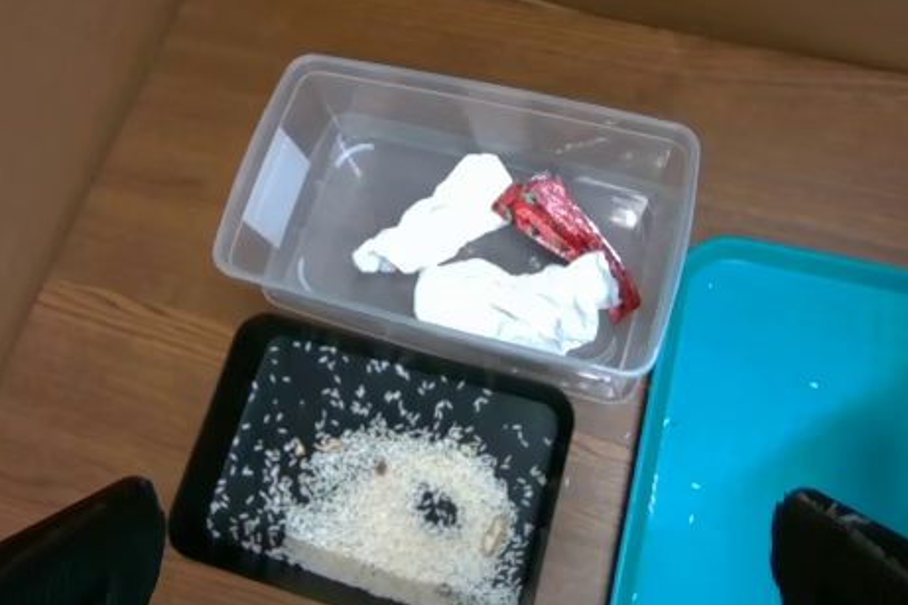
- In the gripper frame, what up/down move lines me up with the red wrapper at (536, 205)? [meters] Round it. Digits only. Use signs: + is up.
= -0.10
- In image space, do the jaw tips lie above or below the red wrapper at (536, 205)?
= below
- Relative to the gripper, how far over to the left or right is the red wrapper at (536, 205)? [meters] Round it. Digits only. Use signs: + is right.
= +0.05
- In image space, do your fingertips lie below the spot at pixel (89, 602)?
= no
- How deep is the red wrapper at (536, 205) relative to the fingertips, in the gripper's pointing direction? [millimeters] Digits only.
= 417
